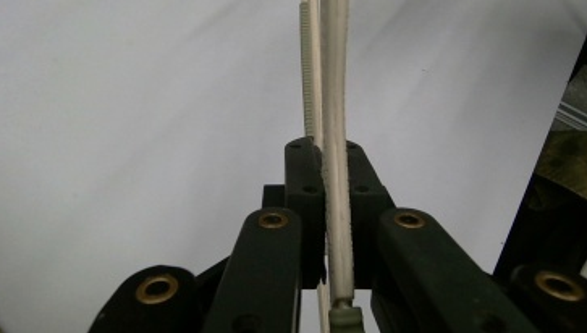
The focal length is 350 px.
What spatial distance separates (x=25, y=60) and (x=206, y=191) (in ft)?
0.691

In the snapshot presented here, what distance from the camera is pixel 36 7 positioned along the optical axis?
1.108ft

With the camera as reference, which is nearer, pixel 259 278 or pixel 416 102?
pixel 259 278

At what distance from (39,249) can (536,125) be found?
0.402m

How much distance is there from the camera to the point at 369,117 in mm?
296

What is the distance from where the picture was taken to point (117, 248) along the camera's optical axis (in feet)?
0.754

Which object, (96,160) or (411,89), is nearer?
(96,160)

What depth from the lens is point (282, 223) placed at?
77 millimetres

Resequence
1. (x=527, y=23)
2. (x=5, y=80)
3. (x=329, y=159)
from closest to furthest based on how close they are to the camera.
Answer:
(x=329, y=159) → (x=5, y=80) → (x=527, y=23)

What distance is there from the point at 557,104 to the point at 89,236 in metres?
0.409

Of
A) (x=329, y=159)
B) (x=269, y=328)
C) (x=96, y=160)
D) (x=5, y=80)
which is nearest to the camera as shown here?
(x=269, y=328)

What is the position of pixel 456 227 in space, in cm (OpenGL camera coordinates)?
(12.0, -4.4, -25.4)

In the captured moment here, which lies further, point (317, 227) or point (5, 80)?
point (5, 80)

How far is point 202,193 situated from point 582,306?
22.6 centimetres

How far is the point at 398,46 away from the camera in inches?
13.56

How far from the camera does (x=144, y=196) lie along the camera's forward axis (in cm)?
24.9

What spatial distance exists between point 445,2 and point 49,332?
458mm

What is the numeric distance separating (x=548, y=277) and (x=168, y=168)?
0.242 m

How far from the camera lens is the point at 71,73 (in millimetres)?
301

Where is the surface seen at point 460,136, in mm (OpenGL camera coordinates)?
(142, 25, -296)

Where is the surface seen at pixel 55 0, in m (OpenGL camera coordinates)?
(-0.234, 0.164, -0.344)

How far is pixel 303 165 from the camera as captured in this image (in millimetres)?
102

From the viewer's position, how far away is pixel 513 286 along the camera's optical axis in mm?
62
